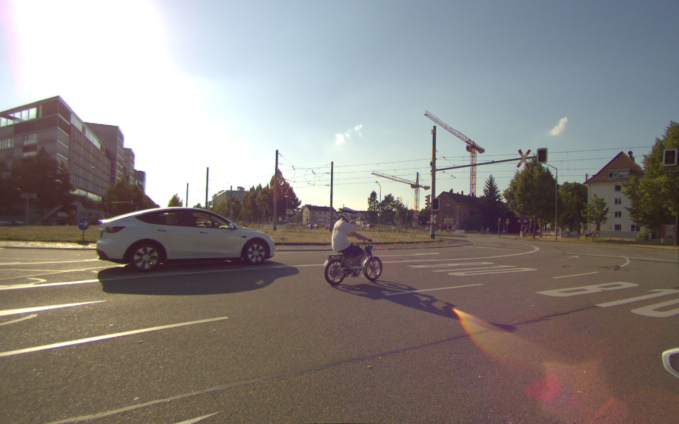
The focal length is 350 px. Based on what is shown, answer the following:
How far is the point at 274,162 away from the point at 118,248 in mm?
30424

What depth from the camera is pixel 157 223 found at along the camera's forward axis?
8.93 metres

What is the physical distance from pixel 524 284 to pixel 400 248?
903cm

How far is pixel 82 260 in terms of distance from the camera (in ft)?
25.9

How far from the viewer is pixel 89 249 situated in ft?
26.1

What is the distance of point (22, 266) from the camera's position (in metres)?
8.76

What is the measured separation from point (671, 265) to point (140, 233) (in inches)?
740

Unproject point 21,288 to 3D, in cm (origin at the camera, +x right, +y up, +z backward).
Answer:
(-615, -136, -668)

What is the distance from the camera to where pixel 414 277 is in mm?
8810

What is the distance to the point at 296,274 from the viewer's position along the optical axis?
29.3ft

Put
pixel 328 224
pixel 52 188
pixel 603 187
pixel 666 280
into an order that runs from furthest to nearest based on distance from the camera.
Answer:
pixel 603 187 → pixel 52 188 → pixel 666 280 → pixel 328 224

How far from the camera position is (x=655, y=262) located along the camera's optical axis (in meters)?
14.7

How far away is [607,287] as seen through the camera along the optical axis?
26.9 feet

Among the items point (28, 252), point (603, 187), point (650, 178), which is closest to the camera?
point (28, 252)

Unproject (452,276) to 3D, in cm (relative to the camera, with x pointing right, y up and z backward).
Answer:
(289, -156, -915)

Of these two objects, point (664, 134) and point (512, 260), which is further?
point (664, 134)

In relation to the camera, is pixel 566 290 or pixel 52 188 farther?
pixel 52 188

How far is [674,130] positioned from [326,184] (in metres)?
35.2

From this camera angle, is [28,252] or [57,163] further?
[57,163]

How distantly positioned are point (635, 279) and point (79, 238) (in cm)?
1410

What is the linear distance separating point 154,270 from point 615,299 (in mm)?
10499

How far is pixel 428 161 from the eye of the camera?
89.8 ft

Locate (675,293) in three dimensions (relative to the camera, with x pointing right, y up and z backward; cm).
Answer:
(735, -168, -767)
